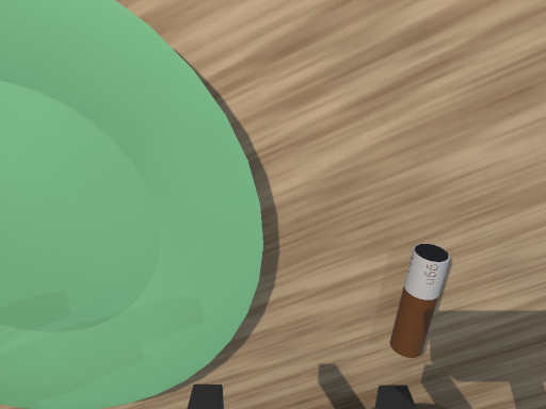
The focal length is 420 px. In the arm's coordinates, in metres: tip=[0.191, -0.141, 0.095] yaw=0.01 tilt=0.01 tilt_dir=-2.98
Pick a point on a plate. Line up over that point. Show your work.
Plate: pixel (113, 211)
Going straight down, the gripper lands at: (290, 239)
Offset right in the image: about -0.090 m
Offset up in the image: about 0.018 m
Image right, in the arm's axes = (cos(yaw), sin(yaw)) = (cos(0.01), sin(0.01)) = (1.000, 0.010)
Image up, in the arm's axes = (-sin(yaw), cos(yaw)) = (-0.010, 1.000)
Move = offset right * image right + offset up * image up = -0.090 * (1.000, 0.010) + 0.018 * (-0.010, 1.000) = (-0.090, 0.017) m
Goal = tip + move = (0.191, -0.141) + (-0.090, 0.017) = (0.101, -0.124) m
Length of the move = sqrt((-0.090)^2 + 0.017^2) = 0.092 m
Lined up already (within 0.02 m)? 0.092 >= 0.02, so no
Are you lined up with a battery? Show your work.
Battery: pixel (419, 298)
Going straight down, the gripper lands at: (290, 239)
Offset right in the image: about 0.067 m
Offset up in the image: about -0.025 m
Image right, in the arm's axes = (cos(yaw), sin(yaw)) = (cos(0.01), sin(0.01)) = (1.000, 0.010)
Image up, in the arm's axes = (-sin(yaw), cos(yaw)) = (-0.010, 1.000)
Move = offset right * image right + offset up * image up = 0.067 * (1.000, 0.010) + (-0.025) * (-0.010, 1.000) = (0.067, -0.024) m
Goal = tip + move = (0.191, -0.141) + (0.067, -0.024) = (0.258, -0.165) m
Length of the move = sqrt(0.067^2 + (-0.024)^2) = 0.071 m
Lined up (within 0.02 m)? 0.071 >= 0.02, so no
